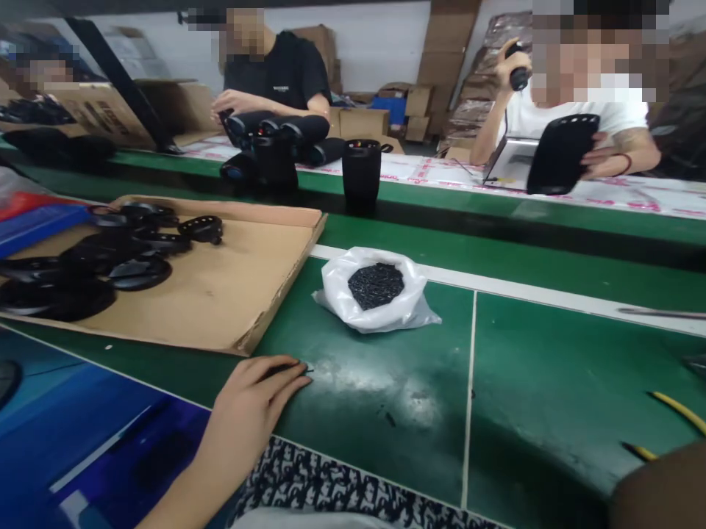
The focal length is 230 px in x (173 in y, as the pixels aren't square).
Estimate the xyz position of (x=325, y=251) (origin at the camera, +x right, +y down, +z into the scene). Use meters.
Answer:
(-0.053, -0.034, 0.442)

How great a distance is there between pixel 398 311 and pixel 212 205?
46.5 centimetres

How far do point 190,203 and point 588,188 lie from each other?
3.457 ft

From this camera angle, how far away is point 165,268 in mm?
396

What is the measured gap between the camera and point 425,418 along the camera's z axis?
0.796 ft

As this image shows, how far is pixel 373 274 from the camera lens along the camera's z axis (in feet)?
1.05

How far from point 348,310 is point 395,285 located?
0.09 metres

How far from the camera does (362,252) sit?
0.32 metres

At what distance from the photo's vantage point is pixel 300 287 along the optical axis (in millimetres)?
376

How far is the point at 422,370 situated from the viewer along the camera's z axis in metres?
0.28

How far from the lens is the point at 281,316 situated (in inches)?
13.33

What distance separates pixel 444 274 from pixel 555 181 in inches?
13.63

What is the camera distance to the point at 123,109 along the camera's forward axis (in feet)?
2.58

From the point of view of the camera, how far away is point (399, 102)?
2.68 metres

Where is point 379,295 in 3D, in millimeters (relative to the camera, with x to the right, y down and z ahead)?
(34, 53, 291)

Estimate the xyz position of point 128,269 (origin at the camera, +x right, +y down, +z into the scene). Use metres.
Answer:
(-0.366, 0.011, 0.382)

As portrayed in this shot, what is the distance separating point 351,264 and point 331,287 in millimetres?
51

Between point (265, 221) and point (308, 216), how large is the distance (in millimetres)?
88
